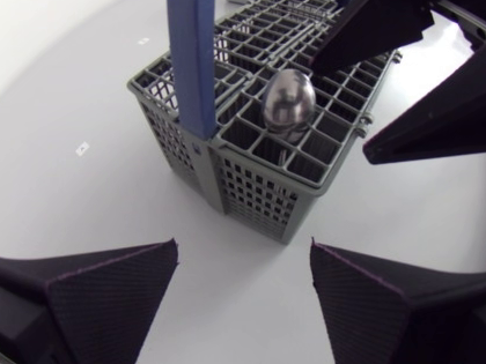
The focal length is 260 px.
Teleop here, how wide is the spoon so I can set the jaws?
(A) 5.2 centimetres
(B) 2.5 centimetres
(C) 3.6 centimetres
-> (B)
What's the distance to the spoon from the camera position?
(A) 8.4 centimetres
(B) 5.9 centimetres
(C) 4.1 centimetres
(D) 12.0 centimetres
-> (D)
